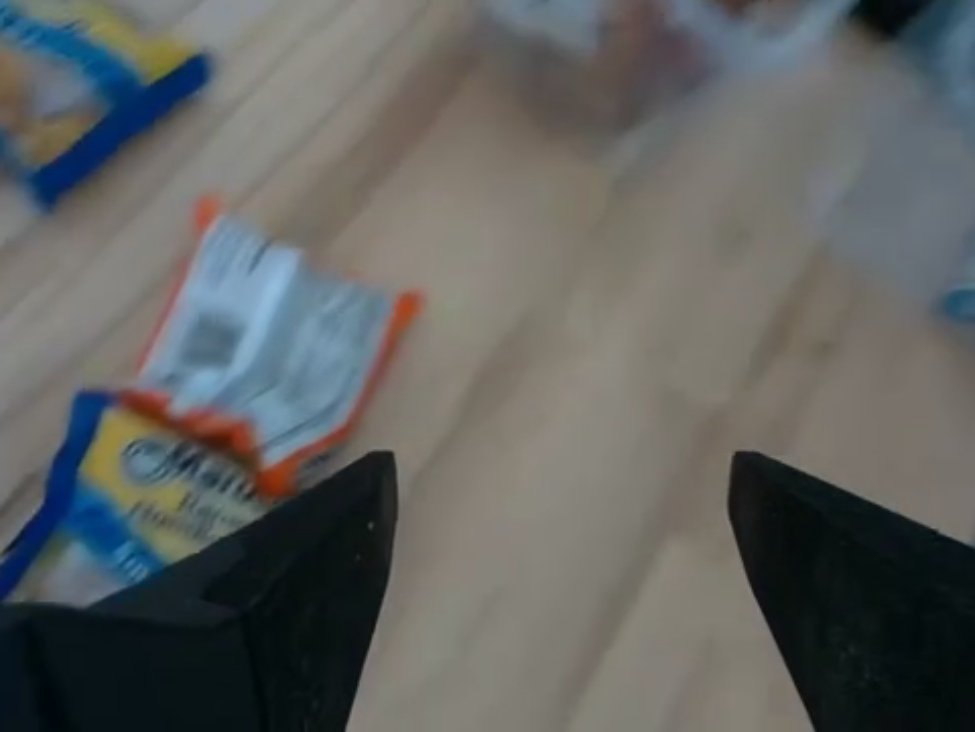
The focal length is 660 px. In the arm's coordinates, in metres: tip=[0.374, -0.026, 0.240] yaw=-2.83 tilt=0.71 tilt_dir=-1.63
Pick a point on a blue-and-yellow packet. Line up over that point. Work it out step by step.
Blue-and-yellow packet: pixel (133, 489)
Where the gripper would land: (388, 551)
Gap right in the image ≈ -0.113 m
Gap up in the image ≈ 0.023 m
Image right, in the arm's axes = (cos(yaw), sin(yaw)) = (cos(-2.83), sin(-2.83)) = (-0.952, -0.307)
Image up, in the arm's axes = (-sin(yaw), cos(yaw)) = (0.307, -0.952)
Move = gap right · image right + gap up · image up = -0.113 · (-0.952, -0.307) + 0.023 · (0.307, -0.952) = (0.115, 0.013) m
New position = tip + move = (0.374, -0.026) + (0.115, 0.013) = (0.489, -0.013) m
Distance to move = √(0.115² + 0.013²) = 0.116 m
Already lined up (within 0.02 m)? 0.116 ≥ 0.02, so no
